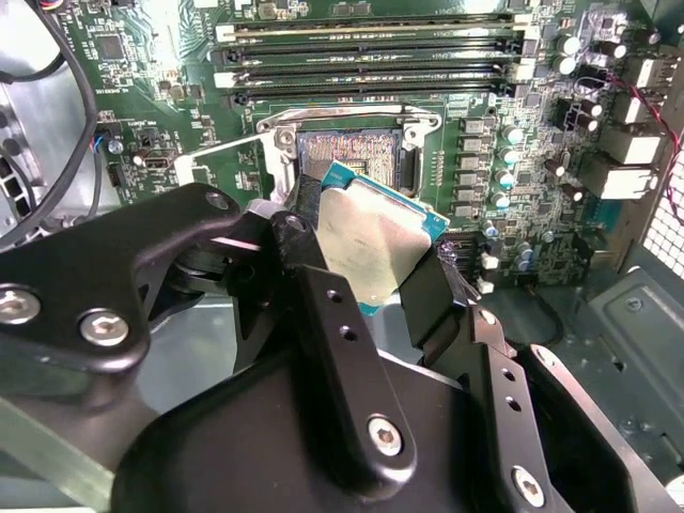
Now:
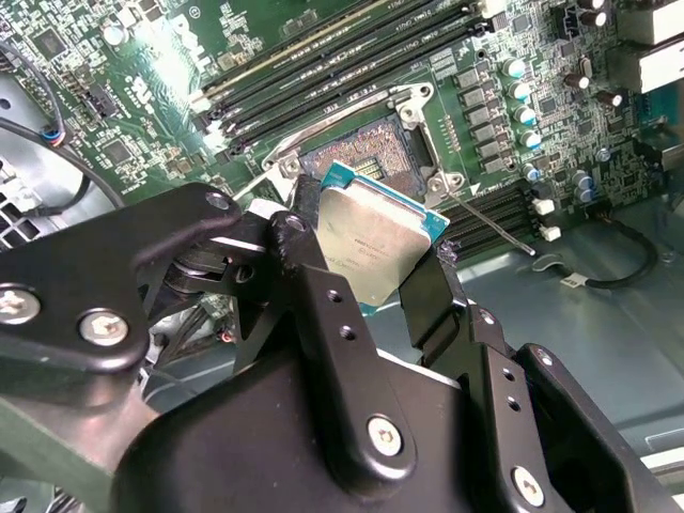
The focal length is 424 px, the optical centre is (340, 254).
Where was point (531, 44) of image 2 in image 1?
[533, 121]
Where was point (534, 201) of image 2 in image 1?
[483, 254]
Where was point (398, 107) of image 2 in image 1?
[405, 125]
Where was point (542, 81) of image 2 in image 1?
[528, 156]
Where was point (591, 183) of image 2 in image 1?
[531, 256]
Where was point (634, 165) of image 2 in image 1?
[566, 254]
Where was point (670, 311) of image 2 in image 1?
hidden
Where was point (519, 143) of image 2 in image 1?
[490, 200]
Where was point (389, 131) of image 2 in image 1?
[388, 144]
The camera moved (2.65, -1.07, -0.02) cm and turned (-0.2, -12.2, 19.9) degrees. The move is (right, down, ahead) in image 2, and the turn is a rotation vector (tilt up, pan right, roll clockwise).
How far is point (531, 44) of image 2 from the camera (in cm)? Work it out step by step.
In image 1: (533, 121)
Lens distortion: small
Corrected for the turn = (533, 121) rotated by (0.2, 12.2, -19.9) degrees = (586, 22)
Parallax in x = 586 - 531 = 55 px
Pixels from centre = 586 - 340 = 246 px
Depth = (focal length × move right - pixels from centre × move ahead) / parallax = (424 × 2.65 - 246 × (-0.02)) / 55 = (1123.6 - (-4.92)) / 55 = 1128.52 / 55 = 20.5 cm
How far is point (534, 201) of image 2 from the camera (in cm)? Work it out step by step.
In image 1: (483, 254)
Lens distortion: small
Corrected for the turn = (483, 254) rotated by (0.2, 12.2, -19.9) degrees = (581, 182)
Parallax in x = 581 - 534 = 47 px
Pixels from centre = 581 - 340 = 241 px
Depth = (focal length × move right - pixels from centre × move ahead) / parallax = (424 × 2.65 - 241 × (-0.02)) / 47 = (1123.6 - (-4.82)) / 47 = 1128.42 / 47 = 24.0 cm
